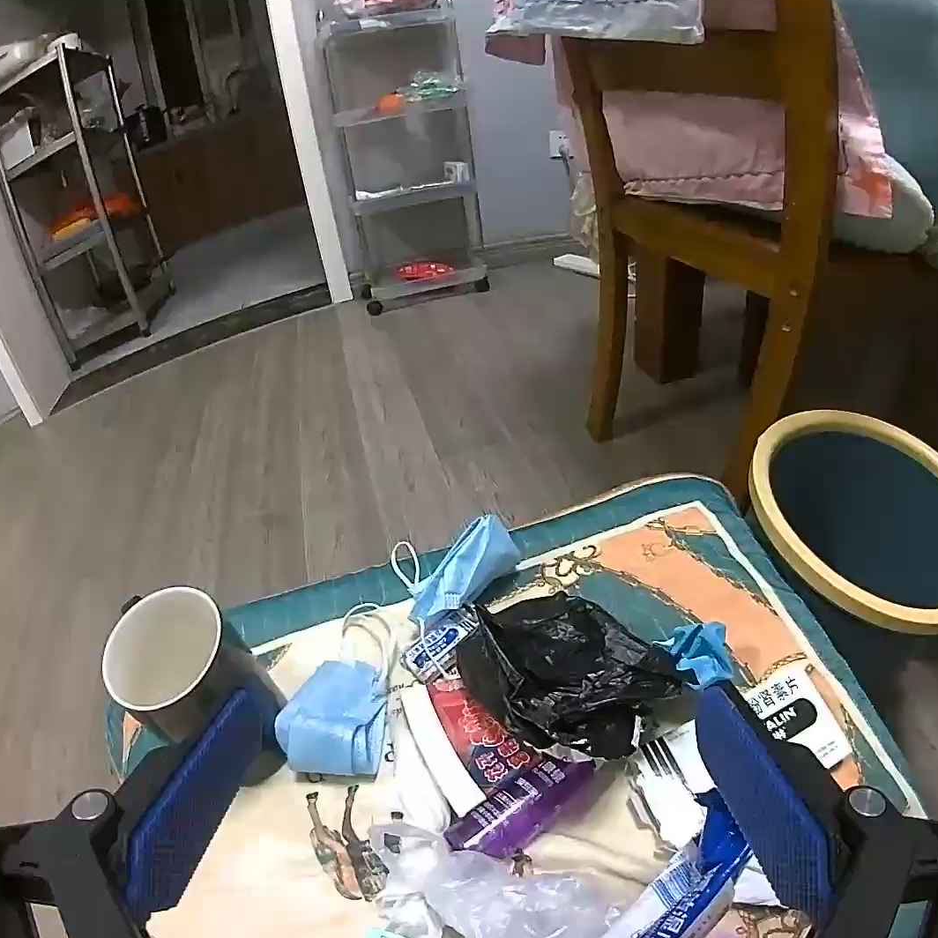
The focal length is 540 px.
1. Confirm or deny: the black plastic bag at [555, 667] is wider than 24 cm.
no
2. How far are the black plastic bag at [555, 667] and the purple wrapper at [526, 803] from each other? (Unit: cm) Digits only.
7.5
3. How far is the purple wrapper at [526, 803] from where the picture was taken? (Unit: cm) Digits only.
26.0
